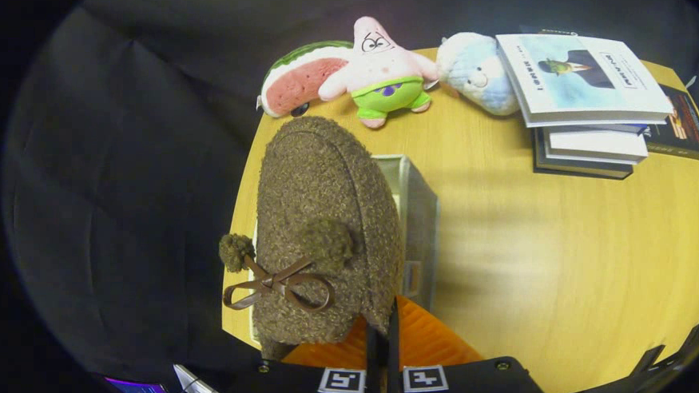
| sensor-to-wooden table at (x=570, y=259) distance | 264 millimetres |
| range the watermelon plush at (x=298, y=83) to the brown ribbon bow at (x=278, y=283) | 516 millimetres |
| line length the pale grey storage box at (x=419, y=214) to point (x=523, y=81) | 230 millimetres |
